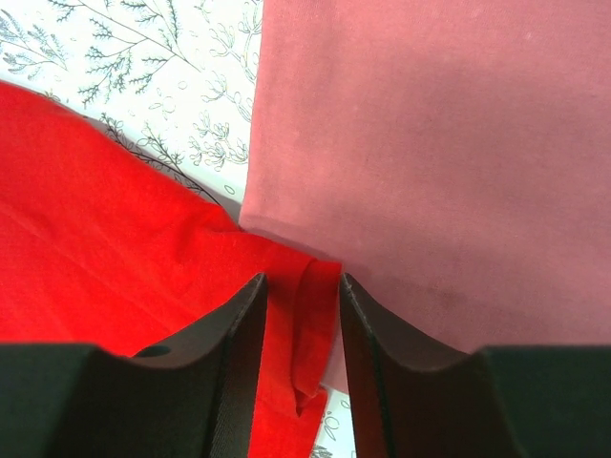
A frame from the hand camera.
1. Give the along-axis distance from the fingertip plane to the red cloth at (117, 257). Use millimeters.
52 mm
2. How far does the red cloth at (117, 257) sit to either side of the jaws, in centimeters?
Left by 11.3 cm
